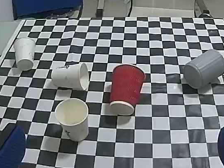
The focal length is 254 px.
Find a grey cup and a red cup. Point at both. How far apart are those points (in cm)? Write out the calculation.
Grey cup: at (204, 67), depth ~ 66.7 cm
Red cup: at (126, 90), depth ~ 62.0 cm
Offset across the image ~ 22.0 cm
Depth offset = 66.7 - 62.0 = 4.7 cm
Distance = sqrt(offset across the image**2 + depth offset**2) = sqrt(22.0**2 + 4.7**2) = 22.5 cm
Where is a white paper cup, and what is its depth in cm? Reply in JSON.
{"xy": [73, 119], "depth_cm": 54.9}
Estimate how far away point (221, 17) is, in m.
2.337
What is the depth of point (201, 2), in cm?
245.8
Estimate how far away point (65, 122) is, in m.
0.544
